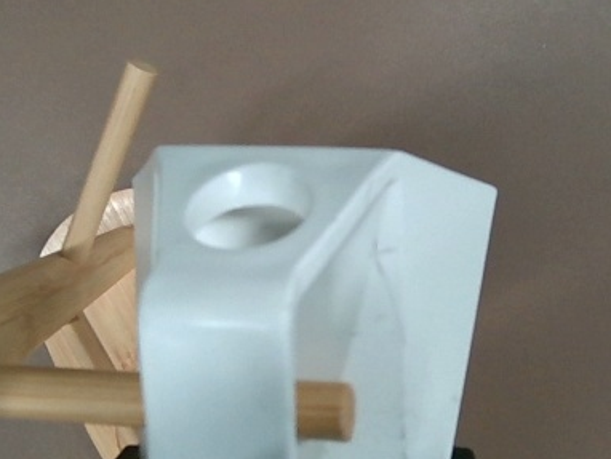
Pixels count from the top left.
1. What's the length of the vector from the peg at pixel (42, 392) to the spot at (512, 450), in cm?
37.1
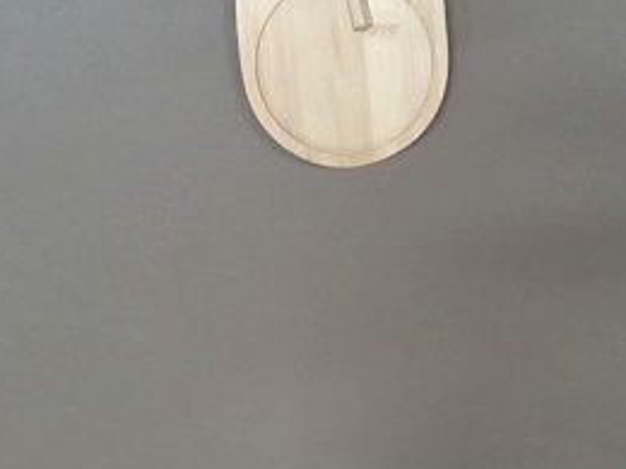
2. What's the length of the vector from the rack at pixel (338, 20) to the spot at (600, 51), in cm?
17.7
